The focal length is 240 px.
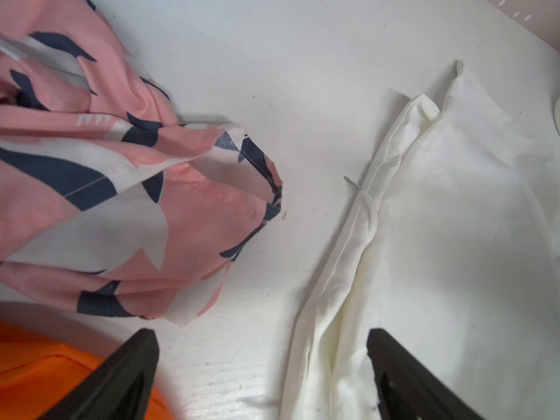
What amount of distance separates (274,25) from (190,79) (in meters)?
0.108

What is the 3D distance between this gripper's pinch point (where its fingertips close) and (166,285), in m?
0.064

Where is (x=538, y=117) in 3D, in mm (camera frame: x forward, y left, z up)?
(429, -439, 149)

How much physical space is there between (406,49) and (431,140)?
0.385 feet

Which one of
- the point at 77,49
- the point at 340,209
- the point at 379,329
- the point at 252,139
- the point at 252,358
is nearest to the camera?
the point at 379,329

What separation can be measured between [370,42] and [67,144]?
0.314m

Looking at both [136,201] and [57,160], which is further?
[136,201]

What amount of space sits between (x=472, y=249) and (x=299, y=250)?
0.748 ft

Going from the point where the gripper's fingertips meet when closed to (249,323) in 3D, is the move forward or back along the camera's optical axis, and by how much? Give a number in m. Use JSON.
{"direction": "forward", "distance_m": 0.075}

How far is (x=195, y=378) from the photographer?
0.151 meters

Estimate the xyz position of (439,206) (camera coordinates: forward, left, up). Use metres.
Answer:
(0.278, -0.178, 0.004)

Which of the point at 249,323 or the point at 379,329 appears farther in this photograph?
the point at 249,323

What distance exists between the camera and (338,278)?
0.208m

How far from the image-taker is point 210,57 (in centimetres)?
19.4

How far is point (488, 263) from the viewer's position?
0.979 feet

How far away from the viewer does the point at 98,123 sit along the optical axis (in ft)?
0.409

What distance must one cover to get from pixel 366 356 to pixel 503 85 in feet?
1.501

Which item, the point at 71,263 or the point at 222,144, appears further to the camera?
the point at 222,144

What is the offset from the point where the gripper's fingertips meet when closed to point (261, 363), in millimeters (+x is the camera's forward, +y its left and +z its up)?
(74, 8, -54)

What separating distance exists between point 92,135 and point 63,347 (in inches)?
4.30

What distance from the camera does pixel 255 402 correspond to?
16.4cm

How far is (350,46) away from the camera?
0.267m

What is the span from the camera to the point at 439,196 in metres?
0.281

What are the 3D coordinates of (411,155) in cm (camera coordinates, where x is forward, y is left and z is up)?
(27.3, -14.5, 5.7)

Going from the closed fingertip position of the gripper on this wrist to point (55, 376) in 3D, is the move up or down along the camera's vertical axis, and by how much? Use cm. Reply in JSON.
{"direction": "down", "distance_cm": 3.3}

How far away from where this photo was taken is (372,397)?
7.83 inches

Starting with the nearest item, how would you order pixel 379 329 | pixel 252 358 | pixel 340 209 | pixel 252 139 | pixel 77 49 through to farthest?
pixel 379 329, pixel 77 49, pixel 252 358, pixel 252 139, pixel 340 209
